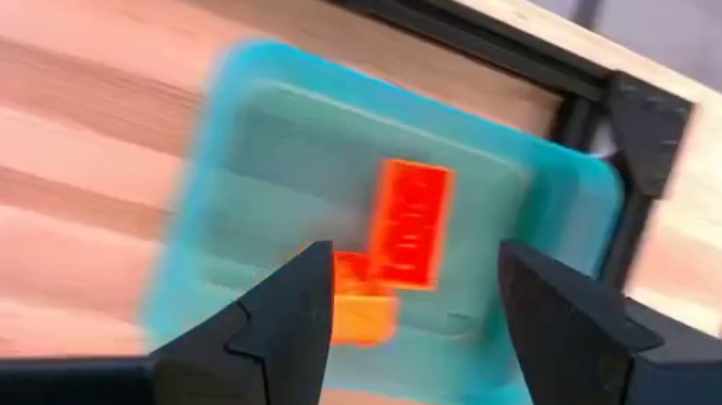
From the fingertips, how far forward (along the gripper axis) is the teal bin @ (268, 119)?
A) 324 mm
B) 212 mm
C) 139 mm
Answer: C)
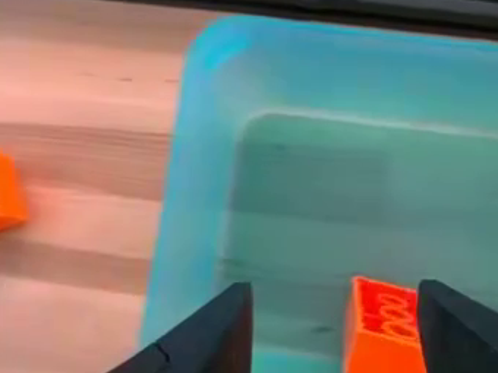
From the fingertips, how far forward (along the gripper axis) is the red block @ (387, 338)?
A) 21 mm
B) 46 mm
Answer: B)
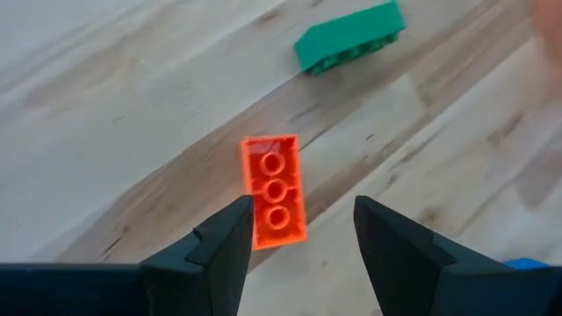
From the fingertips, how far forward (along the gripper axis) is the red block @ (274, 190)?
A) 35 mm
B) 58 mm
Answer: B)
